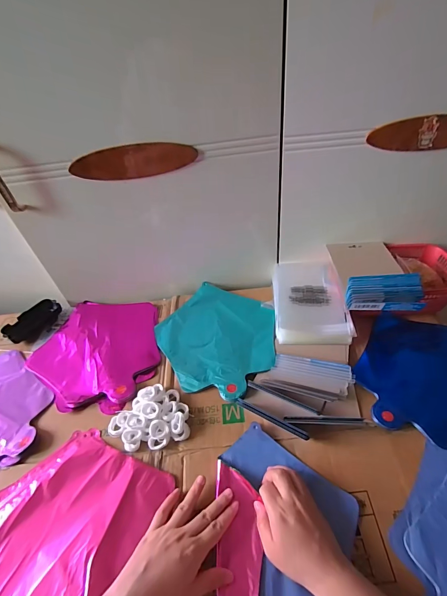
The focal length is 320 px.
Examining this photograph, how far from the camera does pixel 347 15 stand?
1.839 feet

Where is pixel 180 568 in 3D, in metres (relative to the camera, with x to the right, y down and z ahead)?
(-0.045, 0.283, 0.316)

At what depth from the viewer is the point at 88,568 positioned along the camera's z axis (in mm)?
356

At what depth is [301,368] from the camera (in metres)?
0.498

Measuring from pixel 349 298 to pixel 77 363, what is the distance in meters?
0.487

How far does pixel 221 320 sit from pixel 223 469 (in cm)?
27.4

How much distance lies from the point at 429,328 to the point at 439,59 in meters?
0.451

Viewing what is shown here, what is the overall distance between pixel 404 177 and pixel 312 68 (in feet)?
0.903

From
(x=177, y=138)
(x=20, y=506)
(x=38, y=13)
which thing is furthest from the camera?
(x=177, y=138)

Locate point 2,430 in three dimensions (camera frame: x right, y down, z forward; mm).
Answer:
(-343, 207, 495)

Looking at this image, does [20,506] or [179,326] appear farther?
[179,326]

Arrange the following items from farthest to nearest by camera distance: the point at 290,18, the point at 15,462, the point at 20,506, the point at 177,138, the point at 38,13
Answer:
the point at 177,138, the point at 290,18, the point at 38,13, the point at 15,462, the point at 20,506

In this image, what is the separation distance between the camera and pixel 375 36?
0.562m

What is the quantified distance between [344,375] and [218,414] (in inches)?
8.12

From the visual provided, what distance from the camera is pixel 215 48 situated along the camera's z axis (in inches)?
26.47

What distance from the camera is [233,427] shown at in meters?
0.462

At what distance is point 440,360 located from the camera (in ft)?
1.718

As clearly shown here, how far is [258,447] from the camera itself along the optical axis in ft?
1.417

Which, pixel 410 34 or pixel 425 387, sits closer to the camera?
pixel 425 387

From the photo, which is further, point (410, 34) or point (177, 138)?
point (177, 138)

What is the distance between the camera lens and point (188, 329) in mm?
612

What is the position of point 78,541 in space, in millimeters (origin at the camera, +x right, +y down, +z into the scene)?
(-177, 298, 378)

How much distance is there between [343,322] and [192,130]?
54.6 centimetres
